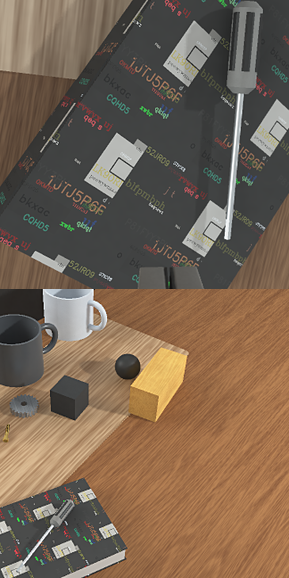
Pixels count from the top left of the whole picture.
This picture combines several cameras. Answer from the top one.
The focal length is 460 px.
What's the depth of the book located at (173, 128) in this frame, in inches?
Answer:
Looks like 8.2 in.
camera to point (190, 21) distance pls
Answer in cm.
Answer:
20.0 cm or so.
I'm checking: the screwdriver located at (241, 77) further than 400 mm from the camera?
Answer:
nope
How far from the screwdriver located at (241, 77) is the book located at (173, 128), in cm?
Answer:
That's roughly 3.7 cm.
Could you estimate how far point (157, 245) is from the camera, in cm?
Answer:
It's about 21.5 cm away.
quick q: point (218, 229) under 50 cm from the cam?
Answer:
yep
